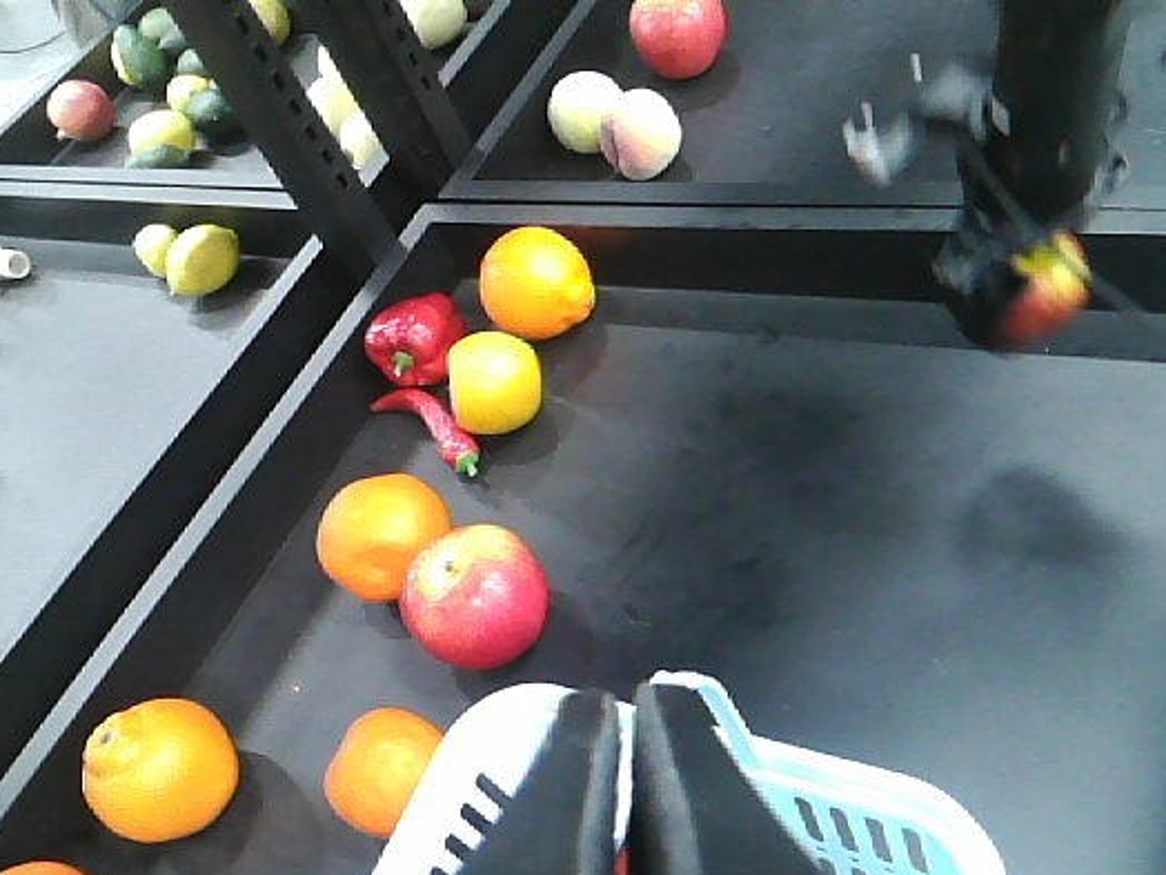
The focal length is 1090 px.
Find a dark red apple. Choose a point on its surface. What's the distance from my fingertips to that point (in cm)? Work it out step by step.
Where the fingertips would meet: pixel (630, 761), depth ≈ 12.0 cm
Dark red apple: pixel (686, 43), depth ≈ 109.8 cm
Ahead = object depth − fingertip depth = 109.8 − 12.0 = 97.8 cm
Right of the fingertips ≈ 5.8 cm
Down from the fingertips ≈ -47.8 cm
Total distance = √(ahead² + right² + down²) = √(97.8² + 5.8² + (-47.8)²) = 109.0 cm
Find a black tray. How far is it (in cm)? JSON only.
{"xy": [977, 573], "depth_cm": 67.8}
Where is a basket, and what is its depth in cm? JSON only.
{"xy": [904, 851], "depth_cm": 47.8}
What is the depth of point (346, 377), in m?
0.94
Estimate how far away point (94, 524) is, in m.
0.89
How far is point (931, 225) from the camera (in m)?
0.79
